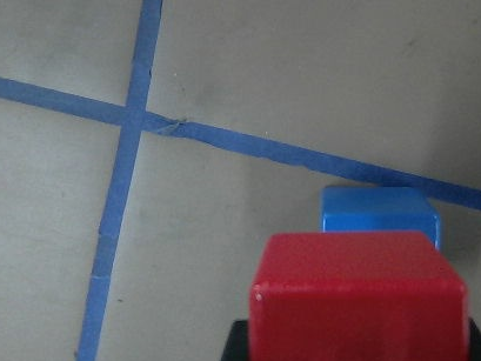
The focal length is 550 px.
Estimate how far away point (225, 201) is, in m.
0.275
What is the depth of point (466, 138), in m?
0.269
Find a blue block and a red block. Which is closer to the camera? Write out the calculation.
Blue block: at (348, 208), depth ≈ 23.4 cm
Red block: at (359, 323), depth ≈ 12.6 cm
Depths: 12.6 < 23.4
Answer: red block
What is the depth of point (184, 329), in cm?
28.6
